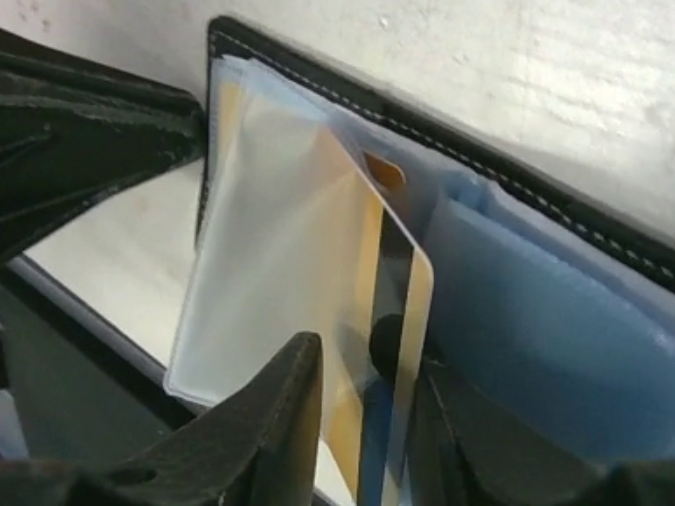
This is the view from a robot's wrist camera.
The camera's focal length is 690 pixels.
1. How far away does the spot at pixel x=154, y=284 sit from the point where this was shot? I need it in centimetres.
Around 24.4 cm.
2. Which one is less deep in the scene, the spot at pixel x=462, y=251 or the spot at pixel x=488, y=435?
The spot at pixel x=488, y=435.
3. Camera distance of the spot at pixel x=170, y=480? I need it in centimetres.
Around 7.2 cm.
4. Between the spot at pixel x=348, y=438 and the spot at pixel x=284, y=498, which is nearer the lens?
The spot at pixel x=284, y=498.
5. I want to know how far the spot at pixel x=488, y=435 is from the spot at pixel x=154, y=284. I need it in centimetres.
Around 17.8 cm.
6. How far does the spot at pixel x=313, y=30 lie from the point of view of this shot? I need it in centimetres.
Around 15.0 cm.
